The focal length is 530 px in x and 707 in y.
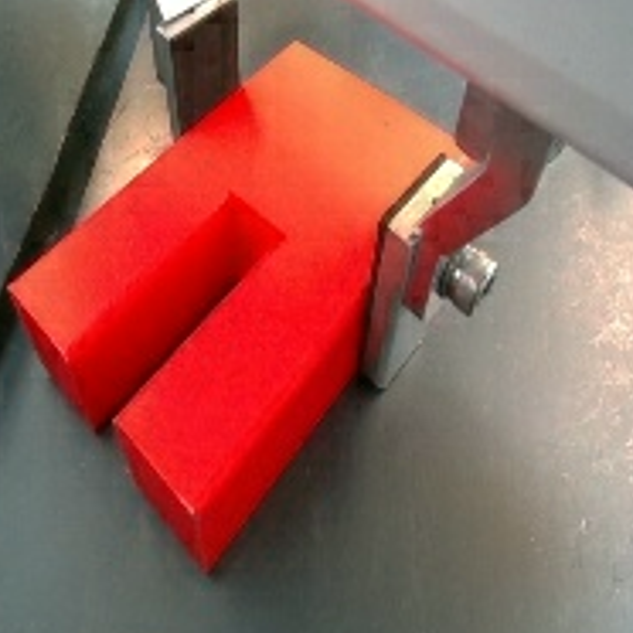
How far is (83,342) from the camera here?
0.12m

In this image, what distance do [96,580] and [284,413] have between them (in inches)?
1.89

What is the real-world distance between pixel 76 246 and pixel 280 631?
0.273 ft

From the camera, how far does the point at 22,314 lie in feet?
0.41

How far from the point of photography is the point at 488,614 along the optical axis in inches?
4.28

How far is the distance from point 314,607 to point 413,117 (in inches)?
4.15

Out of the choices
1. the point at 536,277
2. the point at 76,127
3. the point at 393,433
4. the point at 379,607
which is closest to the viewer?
the point at 379,607

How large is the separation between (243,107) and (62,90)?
0.206ft

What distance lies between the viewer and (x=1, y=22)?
15.8 centimetres

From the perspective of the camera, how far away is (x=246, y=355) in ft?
0.38

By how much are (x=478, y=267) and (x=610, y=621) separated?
0.06m

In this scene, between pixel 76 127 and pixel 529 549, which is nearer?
pixel 529 549

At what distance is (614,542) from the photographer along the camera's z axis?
118 millimetres

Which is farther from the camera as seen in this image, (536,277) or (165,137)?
(165,137)

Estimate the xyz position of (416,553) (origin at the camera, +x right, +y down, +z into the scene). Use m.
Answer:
(0.021, 0.038, 0.114)

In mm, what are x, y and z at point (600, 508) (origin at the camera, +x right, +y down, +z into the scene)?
(62, 32, 121)

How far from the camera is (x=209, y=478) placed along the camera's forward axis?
0.10 metres

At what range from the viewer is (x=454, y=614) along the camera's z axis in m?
0.11

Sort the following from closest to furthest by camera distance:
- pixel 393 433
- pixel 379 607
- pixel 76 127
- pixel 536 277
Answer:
1. pixel 379 607
2. pixel 393 433
3. pixel 536 277
4. pixel 76 127

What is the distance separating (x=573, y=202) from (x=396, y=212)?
0.08 meters

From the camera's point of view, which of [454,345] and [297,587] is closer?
[297,587]

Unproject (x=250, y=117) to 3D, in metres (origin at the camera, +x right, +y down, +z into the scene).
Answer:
(-0.019, -0.043, 0.155)

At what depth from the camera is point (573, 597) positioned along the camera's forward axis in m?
0.11
